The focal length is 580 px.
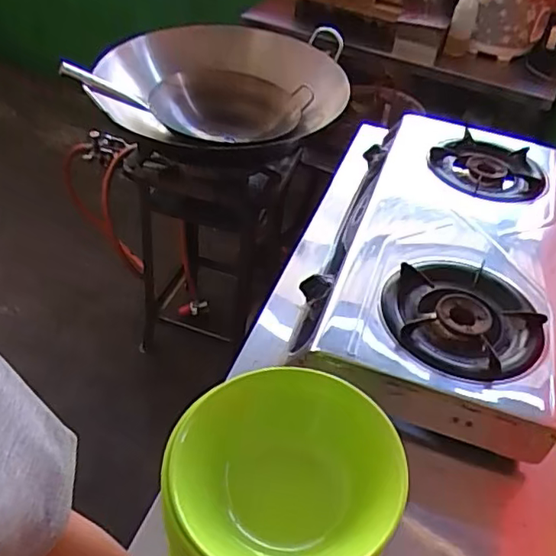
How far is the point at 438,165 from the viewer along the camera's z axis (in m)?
1.161

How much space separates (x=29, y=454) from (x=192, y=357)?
1.551 m

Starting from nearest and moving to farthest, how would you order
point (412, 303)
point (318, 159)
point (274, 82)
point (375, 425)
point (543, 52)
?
1. point (375, 425)
2. point (412, 303)
3. point (274, 82)
4. point (318, 159)
5. point (543, 52)

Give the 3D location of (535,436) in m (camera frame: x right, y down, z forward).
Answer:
(0.317, 0.195, 0.713)

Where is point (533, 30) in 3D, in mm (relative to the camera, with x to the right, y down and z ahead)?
(835, -810, 1894)

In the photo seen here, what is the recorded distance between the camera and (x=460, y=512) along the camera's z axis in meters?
0.783

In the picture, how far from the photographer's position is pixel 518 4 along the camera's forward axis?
182.4cm

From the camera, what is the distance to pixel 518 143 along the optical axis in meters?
1.222

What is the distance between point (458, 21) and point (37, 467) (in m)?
1.921

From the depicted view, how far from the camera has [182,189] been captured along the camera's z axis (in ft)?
4.544

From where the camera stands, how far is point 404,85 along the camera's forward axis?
191.7 cm

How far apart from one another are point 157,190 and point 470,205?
74.8 cm

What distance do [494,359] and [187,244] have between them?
1.308 metres

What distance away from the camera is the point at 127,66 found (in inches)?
56.30

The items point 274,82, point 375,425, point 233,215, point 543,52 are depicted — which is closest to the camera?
point 375,425

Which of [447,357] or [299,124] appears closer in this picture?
[447,357]

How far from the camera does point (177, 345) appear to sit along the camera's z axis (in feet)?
6.238

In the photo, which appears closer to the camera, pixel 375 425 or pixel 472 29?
pixel 375 425

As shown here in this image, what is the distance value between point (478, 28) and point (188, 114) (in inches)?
39.86

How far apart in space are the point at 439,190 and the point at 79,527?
45.89 inches

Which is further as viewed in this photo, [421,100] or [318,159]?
[421,100]

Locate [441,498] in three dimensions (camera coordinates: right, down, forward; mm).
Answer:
(223, 301, 793)

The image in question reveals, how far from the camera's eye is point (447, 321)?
0.820 metres
